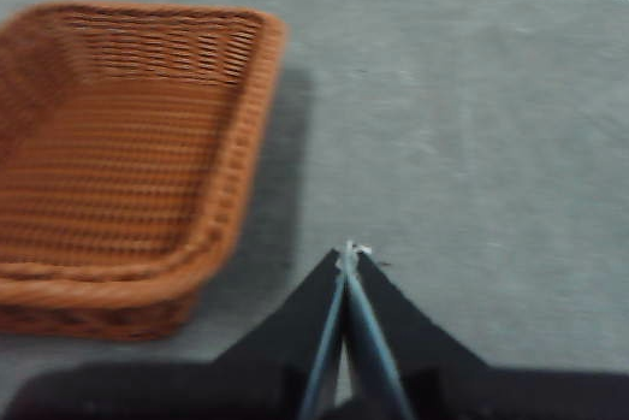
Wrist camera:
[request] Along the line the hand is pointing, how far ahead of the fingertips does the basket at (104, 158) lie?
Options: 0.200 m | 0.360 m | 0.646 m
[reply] 0.200 m
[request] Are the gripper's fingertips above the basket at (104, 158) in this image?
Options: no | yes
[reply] no
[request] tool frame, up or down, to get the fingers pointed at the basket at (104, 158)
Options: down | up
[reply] down
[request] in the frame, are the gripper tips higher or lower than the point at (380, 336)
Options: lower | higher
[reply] higher
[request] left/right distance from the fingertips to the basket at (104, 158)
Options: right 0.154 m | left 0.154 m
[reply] left 0.154 m
